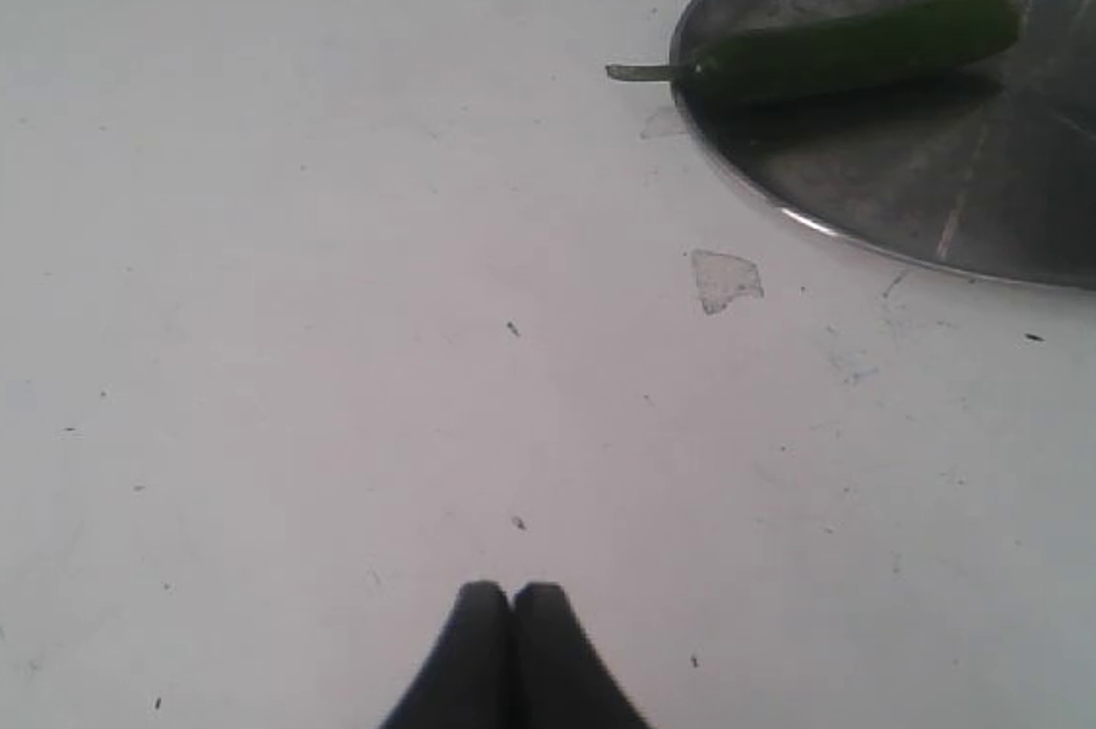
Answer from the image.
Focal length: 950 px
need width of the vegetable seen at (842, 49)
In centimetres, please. 2.8
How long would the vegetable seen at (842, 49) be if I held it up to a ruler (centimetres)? 12.7
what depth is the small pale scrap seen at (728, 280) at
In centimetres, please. 30.5
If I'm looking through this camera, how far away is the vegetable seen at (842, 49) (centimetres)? 35.1
